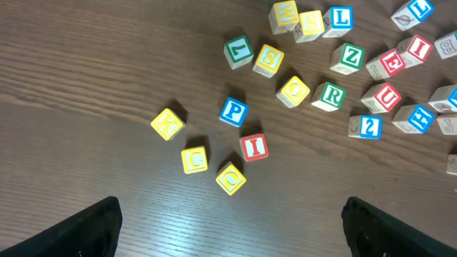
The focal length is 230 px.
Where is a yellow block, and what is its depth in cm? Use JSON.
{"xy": [193, 154], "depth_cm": 29.4}
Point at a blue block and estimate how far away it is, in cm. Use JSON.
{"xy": [235, 109], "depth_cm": 29.8}
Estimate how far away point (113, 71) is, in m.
0.32
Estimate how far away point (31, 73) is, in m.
0.31
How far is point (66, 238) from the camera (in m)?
0.07
